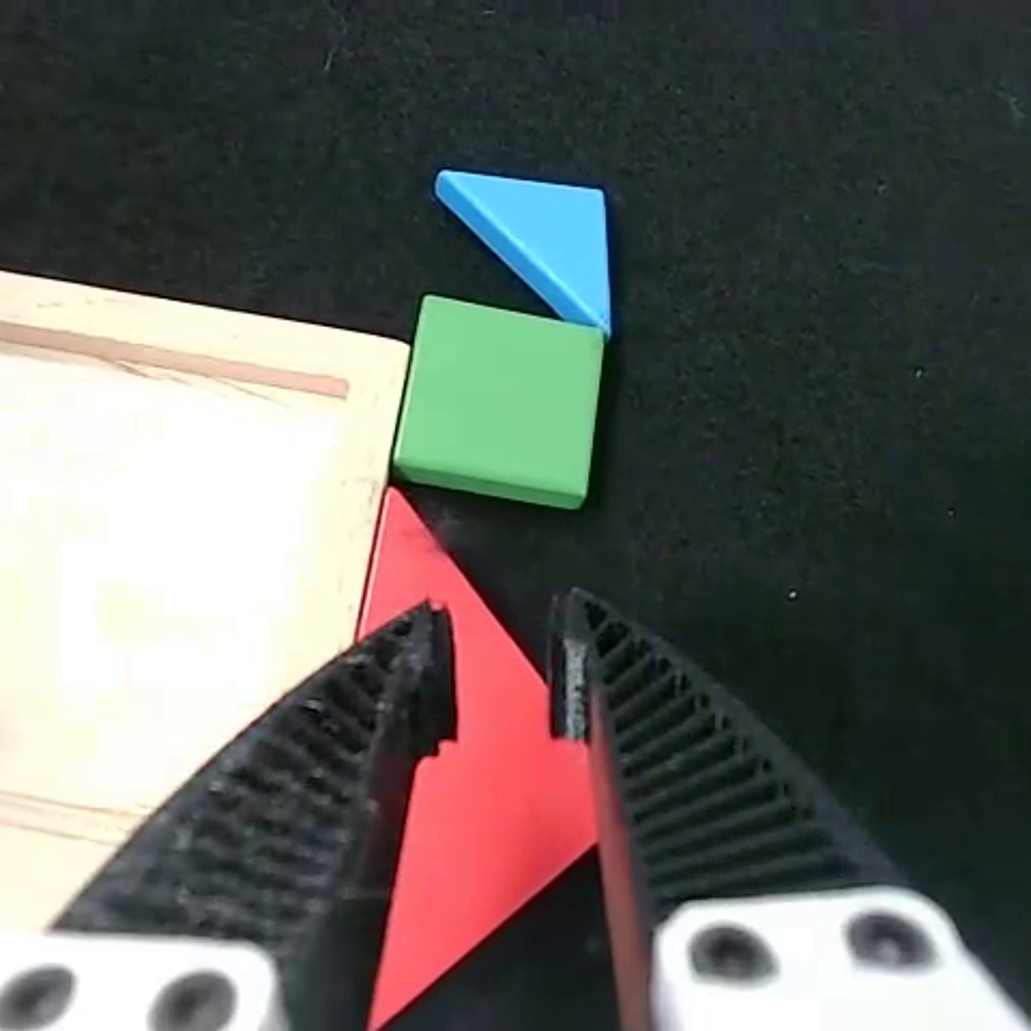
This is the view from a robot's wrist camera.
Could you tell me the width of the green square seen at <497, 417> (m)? The green square seen at <497, 417>: about 0.035 m.
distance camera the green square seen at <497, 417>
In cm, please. About 17.7 cm from the camera.
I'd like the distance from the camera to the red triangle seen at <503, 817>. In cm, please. 15.7 cm, roughly.
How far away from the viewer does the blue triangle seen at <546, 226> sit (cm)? I'd say 19.4 cm.
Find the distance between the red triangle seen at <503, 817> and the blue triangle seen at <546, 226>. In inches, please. My estimate is 4.4 in.
